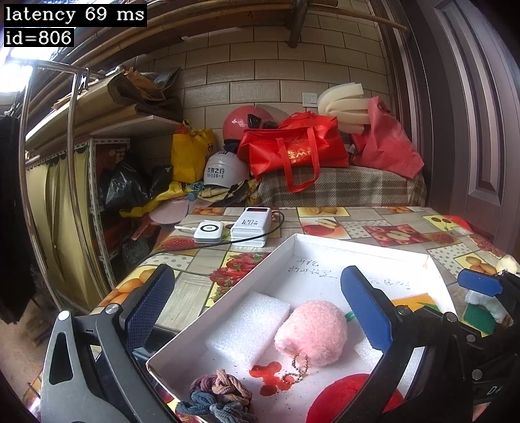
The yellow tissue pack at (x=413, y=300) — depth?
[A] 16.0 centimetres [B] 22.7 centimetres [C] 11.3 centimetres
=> [A] 16.0 centimetres
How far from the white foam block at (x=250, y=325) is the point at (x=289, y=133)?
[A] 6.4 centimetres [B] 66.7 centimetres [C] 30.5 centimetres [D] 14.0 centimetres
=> [B] 66.7 centimetres
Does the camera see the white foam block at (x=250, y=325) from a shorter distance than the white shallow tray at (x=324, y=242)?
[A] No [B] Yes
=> [B] Yes
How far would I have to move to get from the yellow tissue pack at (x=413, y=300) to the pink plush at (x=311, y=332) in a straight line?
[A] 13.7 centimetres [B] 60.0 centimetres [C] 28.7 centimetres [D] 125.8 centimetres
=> [A] 13.7 centimetres
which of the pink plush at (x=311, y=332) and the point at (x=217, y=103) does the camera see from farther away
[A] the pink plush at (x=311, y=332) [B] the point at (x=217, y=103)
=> [B] the point at (x=217, y=103)
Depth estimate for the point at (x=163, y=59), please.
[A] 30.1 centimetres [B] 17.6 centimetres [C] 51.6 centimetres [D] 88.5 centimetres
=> [D] 88.5 centimetres
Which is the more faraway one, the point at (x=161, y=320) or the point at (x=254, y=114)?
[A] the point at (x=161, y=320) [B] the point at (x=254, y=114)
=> [B] the point at (x=254, y=114)
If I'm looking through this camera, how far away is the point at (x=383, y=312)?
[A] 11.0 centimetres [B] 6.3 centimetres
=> [B] 6.3 centimetres
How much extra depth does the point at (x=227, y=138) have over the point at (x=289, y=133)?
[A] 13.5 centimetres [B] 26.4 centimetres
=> [A] 13.5 centimetres
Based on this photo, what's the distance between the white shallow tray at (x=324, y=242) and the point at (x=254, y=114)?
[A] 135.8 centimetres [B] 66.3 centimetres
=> [B] 66.3 centimetres
